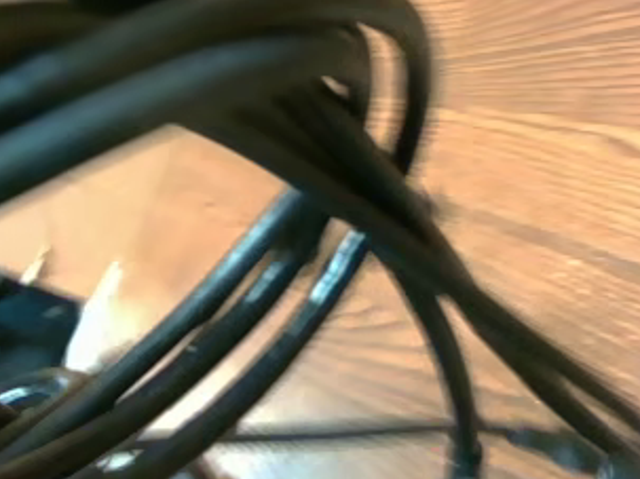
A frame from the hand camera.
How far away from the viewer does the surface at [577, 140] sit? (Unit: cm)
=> 41.9 cm.
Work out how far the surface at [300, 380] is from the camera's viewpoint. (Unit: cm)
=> 54.1 cm.
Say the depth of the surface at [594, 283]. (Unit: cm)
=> 37.1 cm.
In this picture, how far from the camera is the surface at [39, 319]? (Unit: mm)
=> 3321 mm.
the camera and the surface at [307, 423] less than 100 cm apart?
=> Yes.
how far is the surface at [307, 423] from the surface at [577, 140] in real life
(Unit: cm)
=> 27.7 cm.
